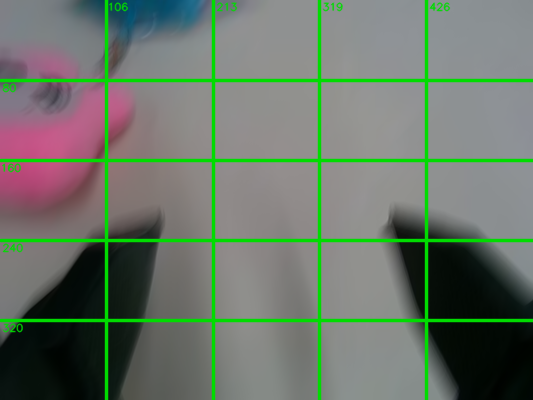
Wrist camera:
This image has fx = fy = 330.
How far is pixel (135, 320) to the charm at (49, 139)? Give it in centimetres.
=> About 11.1cm, straight-line.
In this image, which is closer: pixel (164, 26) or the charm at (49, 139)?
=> I'd say the charm at (49, 139).
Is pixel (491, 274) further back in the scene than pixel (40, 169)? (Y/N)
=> N
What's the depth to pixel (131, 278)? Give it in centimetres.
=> Somewhere near 7.9cm.
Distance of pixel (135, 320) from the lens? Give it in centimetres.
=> Roughly 8.1cm from the viewpoint.
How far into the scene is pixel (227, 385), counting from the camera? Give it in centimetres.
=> I'd estimate 14.3cm.
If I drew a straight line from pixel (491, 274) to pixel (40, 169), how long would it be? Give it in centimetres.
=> roughly 16.8cm
